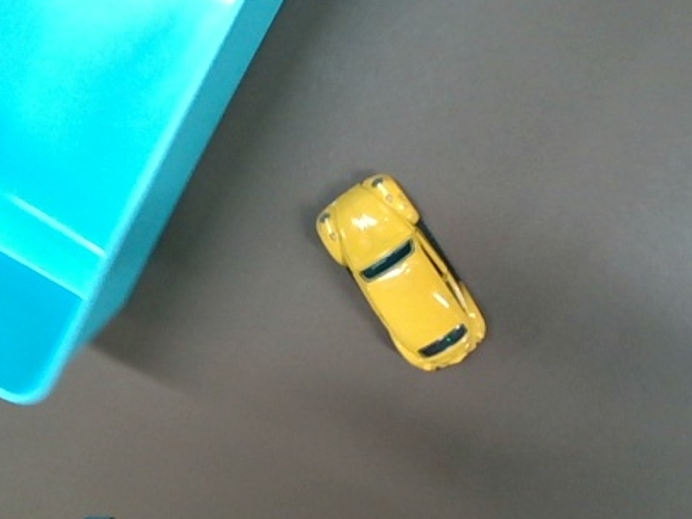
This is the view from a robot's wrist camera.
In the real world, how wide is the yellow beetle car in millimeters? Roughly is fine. 43
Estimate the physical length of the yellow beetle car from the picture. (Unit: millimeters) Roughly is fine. 105
